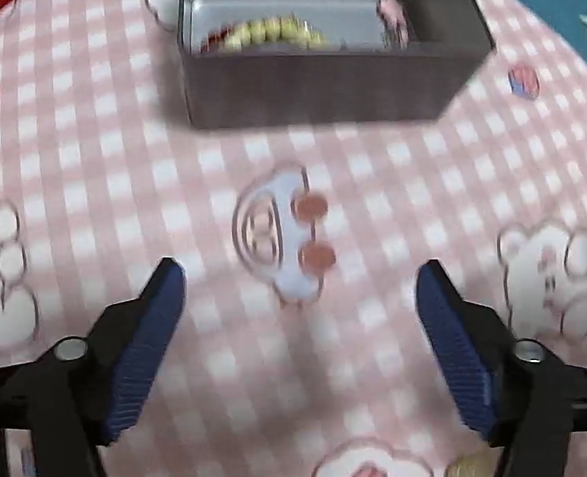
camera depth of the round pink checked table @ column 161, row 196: 198 millimeters
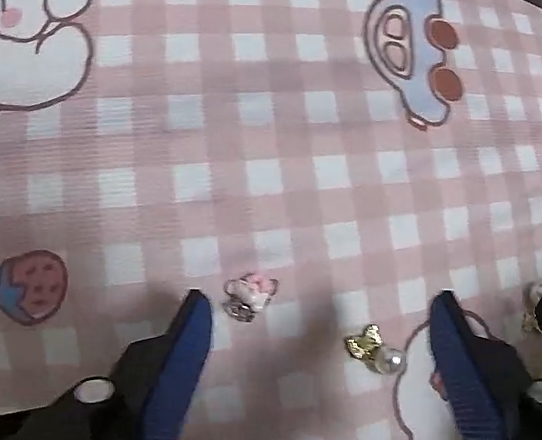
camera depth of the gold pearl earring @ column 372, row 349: 157 millimeters
